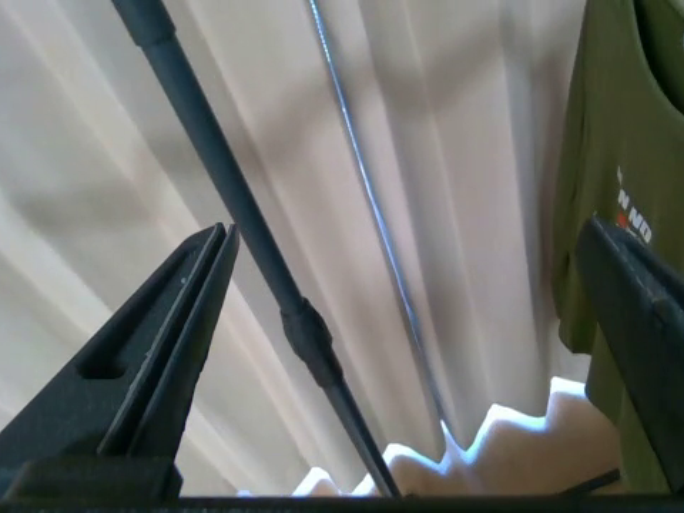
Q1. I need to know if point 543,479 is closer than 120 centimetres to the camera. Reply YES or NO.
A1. YES

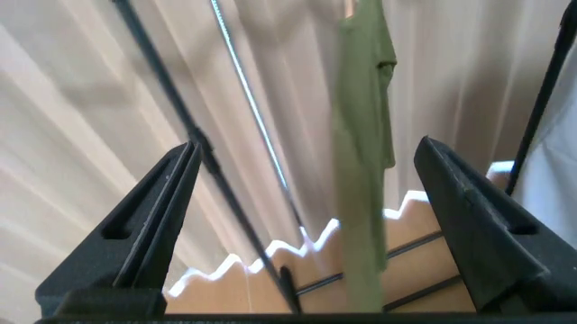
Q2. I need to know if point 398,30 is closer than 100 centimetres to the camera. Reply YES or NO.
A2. YES

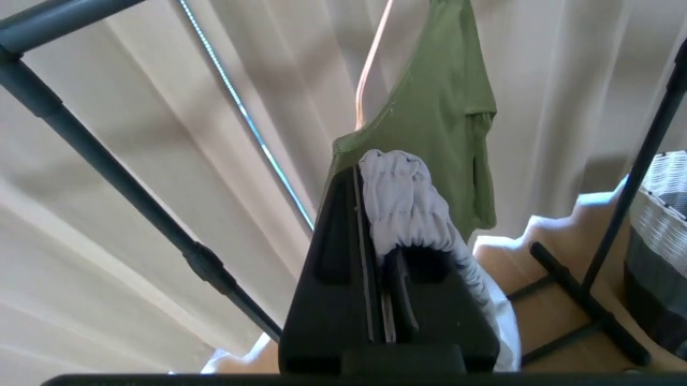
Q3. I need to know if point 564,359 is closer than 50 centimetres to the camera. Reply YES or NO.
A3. NO

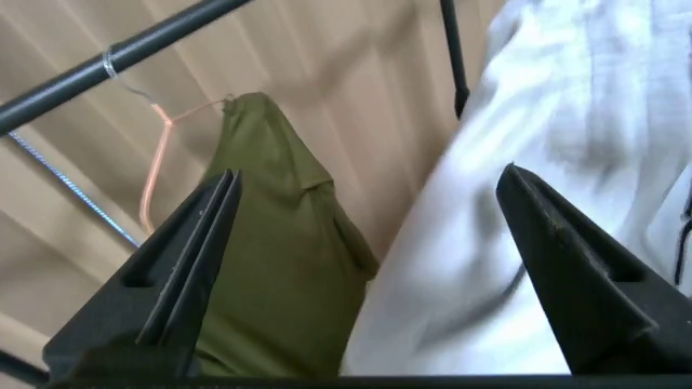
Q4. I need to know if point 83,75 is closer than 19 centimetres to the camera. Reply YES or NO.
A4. NO

